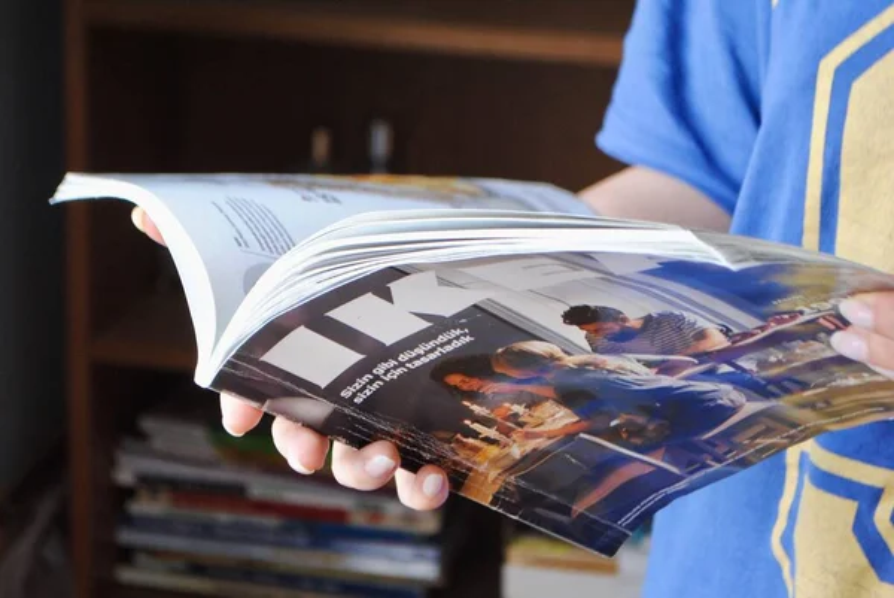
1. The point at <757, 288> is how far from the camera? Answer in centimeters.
Approximately 70.2cm.
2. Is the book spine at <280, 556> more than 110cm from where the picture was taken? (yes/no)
Yes.
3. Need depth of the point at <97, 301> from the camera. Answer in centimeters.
Around 125.8cm.
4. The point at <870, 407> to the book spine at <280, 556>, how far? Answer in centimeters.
I get 68.0cm.
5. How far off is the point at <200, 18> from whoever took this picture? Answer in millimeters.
Somewhere near 1165mm.
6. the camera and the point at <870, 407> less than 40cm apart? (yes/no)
No.
